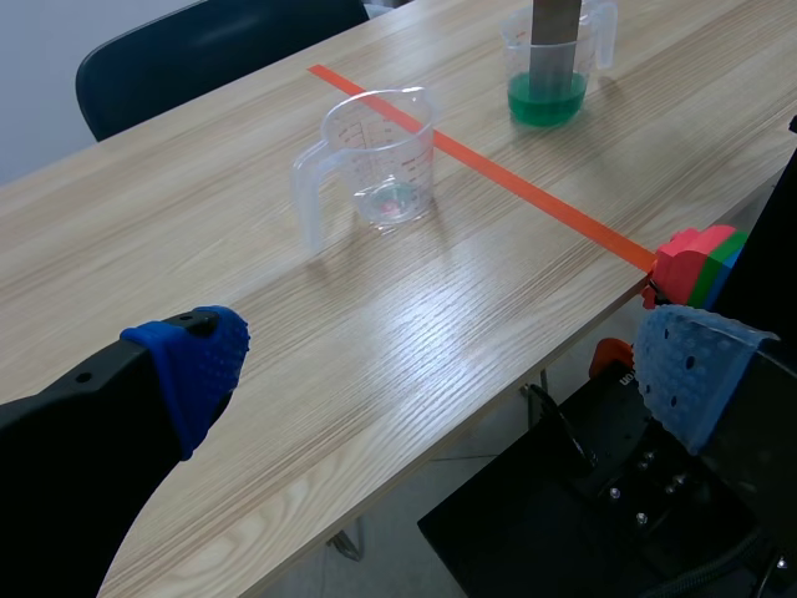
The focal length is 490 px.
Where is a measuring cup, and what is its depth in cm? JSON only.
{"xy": [380, 158], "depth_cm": 37.2}
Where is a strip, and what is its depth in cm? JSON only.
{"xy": [610, 239], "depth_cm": 38.5}
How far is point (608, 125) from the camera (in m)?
0.48
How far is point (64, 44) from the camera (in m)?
0.94
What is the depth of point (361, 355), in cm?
34.9
